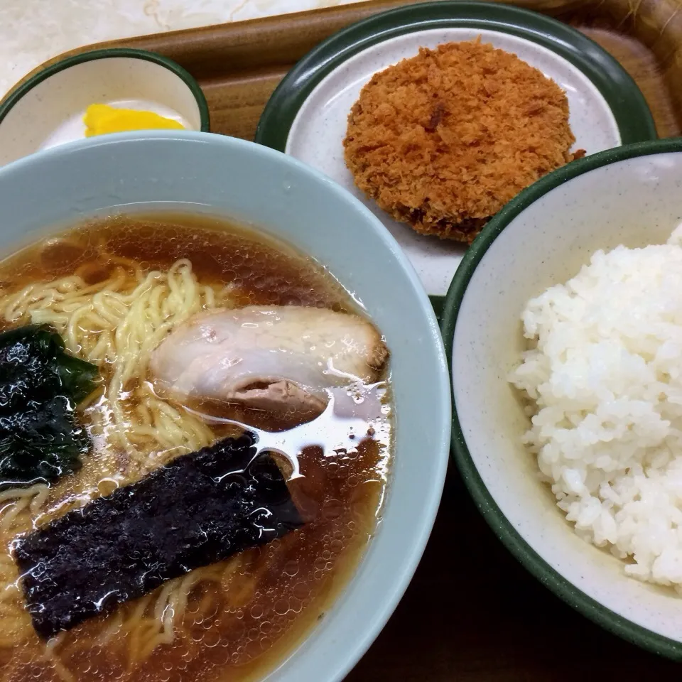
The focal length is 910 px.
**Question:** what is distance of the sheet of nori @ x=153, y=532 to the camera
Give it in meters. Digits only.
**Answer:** 0.283

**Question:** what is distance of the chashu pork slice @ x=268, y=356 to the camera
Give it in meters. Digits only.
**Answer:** 0.304

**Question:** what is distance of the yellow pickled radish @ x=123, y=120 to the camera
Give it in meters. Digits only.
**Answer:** 0.393

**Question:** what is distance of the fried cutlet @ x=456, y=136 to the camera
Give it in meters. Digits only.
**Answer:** 0.373

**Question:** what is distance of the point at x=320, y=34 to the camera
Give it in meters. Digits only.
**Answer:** 0.406

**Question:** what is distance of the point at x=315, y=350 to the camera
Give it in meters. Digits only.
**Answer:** 0.303

